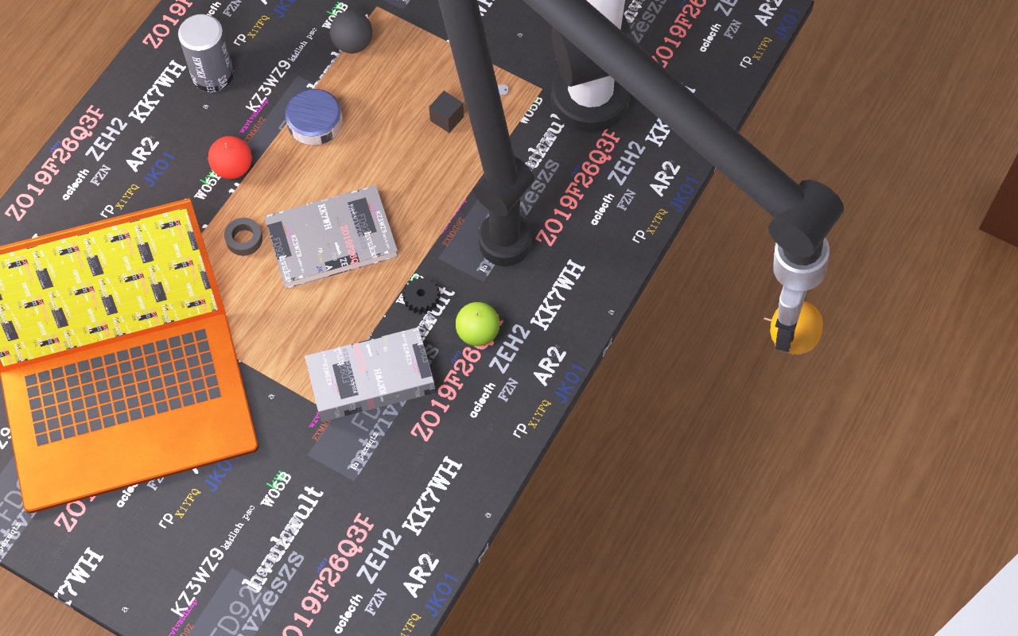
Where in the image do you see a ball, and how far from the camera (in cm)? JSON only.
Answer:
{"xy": [351, 32], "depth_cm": 256.4}

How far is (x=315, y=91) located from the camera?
2.55 metres

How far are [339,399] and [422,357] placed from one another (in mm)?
131

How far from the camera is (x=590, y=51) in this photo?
1.83m

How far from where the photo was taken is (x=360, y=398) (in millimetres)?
2322

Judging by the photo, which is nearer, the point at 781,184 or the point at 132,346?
the point at 781,184

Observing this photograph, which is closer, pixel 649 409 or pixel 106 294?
pixel 106 294

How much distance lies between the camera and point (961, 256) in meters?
3.33

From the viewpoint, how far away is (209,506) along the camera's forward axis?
2.30 meters

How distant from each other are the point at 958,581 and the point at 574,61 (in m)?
1.29

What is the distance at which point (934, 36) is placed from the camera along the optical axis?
356.0cm

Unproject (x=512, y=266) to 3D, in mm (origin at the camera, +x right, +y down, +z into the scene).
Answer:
(5, -76, 2455)

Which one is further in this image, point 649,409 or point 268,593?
point 649,409

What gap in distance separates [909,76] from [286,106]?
1550 mm

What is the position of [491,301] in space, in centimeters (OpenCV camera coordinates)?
(-2.5, -2.4, 243.0)

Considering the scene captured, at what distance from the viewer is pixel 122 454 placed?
2318mm

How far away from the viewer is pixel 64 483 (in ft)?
7.55

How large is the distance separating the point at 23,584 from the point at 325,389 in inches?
40.93
